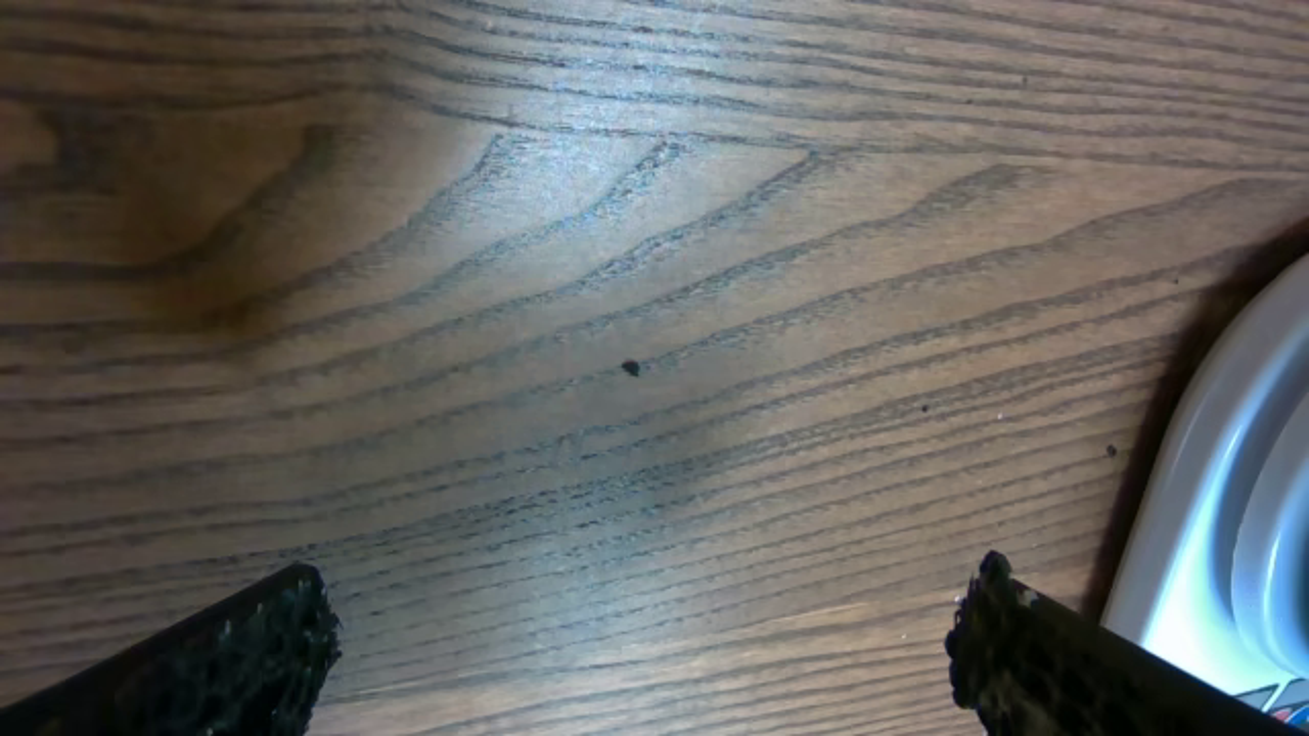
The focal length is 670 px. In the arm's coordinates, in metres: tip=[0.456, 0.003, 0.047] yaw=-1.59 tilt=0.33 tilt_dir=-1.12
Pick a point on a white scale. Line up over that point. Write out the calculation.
White scale: pixel (1211, 583)
Going straight down, the gripper lands at: (580, 450)
Offset right in the image ≈ 0.188 m
Offset up in the image ≈ -0.059 m
Image right, in the arm's axes = (cos(yaw), sin(yaw)) = (cos(-1.59), sin(-1.59)) = (-0.019, -1.000)
Image up, in the arm's axes = (-sin(yaw), cos(yaw)) = (1.000, -0.019)
Move = offset right * image right + offset up * image up = 0.188 * (-0.019, -1.000) + (-0.059) * (1.000, -0.019) = (-0.063, -0.187) m
Target = tip + move = (0.456, 0.003) + (-0.063, -0.187) = (0.393, -0.184) m
Length of the move = sqrt((-0.063)^2 + (-0.187)^2) = 0.197 m
Lined up already (within 0.02 m)? 0.197 >= 0.02, so no
